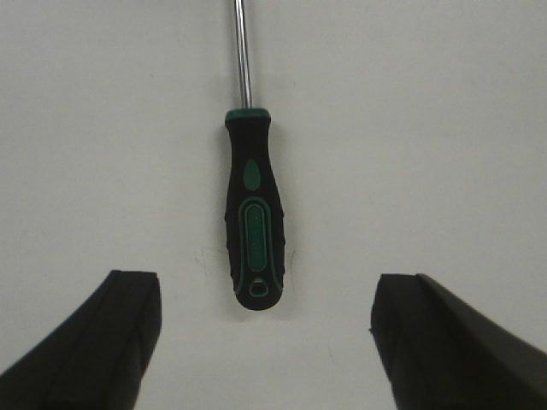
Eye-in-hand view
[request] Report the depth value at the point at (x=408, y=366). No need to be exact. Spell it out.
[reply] nine centimetres
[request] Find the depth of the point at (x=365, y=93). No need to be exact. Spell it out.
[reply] twenty-five centimetres
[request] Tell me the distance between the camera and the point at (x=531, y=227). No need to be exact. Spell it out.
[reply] twenty-five centimetres
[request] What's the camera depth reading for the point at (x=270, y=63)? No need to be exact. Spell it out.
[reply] twenty-four centimetres
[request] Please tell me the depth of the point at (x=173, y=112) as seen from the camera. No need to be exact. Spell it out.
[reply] twenty-four centimetres
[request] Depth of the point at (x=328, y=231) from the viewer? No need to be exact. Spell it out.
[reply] twenty-five centimetres
